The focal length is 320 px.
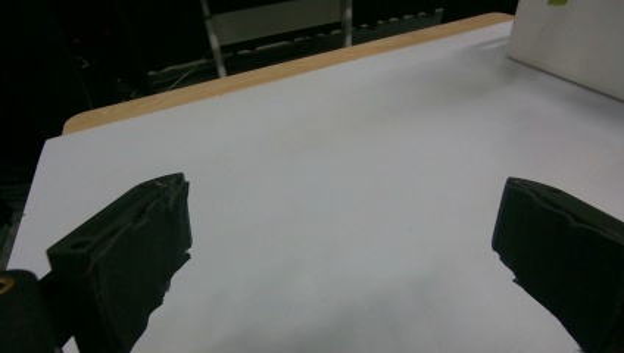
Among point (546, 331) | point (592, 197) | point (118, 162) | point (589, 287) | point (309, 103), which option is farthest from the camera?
point (309, 103)

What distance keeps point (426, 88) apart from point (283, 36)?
1.98m

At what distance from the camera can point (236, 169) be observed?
0.29 metres

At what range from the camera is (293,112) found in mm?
364

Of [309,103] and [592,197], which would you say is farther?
[309,103]

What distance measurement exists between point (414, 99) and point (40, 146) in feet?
4.67

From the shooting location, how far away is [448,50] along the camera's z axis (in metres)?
0.47

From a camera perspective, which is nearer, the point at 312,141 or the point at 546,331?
the point at 546,331

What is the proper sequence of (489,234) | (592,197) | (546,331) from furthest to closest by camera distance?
(592,197)
(489,234)
(546,331)

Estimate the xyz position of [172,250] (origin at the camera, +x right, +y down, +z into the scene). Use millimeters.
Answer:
(-35, 19, 81)

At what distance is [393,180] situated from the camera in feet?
0.89

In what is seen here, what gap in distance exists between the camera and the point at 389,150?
0.30 metres

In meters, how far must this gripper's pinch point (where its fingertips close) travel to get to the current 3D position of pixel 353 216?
0.14

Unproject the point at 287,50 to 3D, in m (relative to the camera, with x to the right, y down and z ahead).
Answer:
(-0.164, -0.851, 2.145)

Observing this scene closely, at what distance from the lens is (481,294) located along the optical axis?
0.19 m

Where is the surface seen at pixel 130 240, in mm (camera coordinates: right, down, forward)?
(-37, 13, 65)

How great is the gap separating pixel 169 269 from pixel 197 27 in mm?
2148

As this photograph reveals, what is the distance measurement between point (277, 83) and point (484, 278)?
13.10 inches

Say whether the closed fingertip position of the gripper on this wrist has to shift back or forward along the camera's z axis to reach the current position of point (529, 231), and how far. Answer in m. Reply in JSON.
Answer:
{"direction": "back", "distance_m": 0.034}

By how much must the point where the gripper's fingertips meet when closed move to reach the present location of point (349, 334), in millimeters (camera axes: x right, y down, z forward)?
(12, 81, 66)

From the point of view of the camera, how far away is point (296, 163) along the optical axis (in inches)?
11.62

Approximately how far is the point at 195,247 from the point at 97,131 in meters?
0.23

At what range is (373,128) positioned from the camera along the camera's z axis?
1.087ft

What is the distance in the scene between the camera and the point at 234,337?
0.18 meters

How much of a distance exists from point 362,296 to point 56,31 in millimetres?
1359

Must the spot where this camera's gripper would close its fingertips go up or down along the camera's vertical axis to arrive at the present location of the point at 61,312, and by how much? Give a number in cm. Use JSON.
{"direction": "down", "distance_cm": 1.7}

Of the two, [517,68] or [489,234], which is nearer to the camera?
[489,234]
